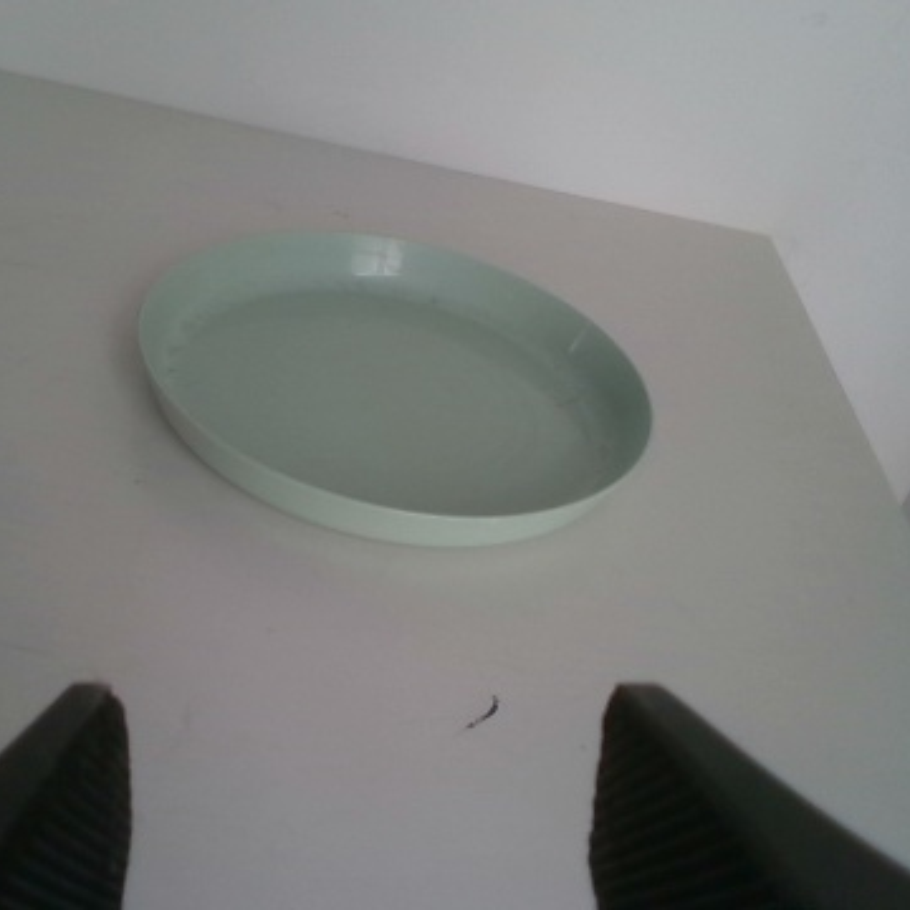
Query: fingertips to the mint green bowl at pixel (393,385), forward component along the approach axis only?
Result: 31.0 cm in the pointing direction.
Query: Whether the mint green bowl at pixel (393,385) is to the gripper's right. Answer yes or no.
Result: Yes.
